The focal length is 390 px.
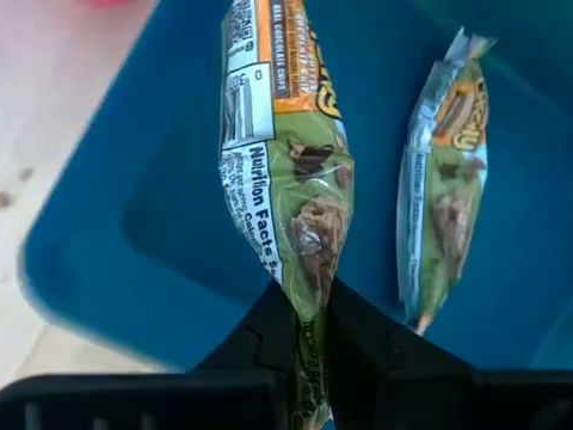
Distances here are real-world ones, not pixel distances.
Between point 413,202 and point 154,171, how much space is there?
4.49 inches

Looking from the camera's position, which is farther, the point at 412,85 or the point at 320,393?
the point at 412,85

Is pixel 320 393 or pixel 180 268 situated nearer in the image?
pixel 320 393

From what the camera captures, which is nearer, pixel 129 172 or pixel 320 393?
pixel 320 393

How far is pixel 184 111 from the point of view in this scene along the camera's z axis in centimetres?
16.5

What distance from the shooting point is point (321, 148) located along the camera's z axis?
90 mm

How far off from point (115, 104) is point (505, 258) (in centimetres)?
20.8

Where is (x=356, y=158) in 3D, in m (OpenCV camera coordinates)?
(0.033, -0.027, 0.186)

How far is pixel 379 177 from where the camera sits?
0.623 feet

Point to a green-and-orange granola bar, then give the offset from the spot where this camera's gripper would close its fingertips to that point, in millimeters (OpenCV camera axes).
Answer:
(287, 155), offset (-4, -33, -22)

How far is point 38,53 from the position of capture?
0.154 m

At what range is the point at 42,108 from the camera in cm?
15.7

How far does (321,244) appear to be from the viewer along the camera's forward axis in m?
0.084

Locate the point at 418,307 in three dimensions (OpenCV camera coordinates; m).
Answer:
(0.057, 0.040, 0.171)

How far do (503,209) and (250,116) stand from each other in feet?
0.556

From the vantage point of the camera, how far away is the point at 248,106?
9.0 centimetres

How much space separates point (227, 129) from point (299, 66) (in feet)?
0.075

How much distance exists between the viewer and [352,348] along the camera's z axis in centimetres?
7.0
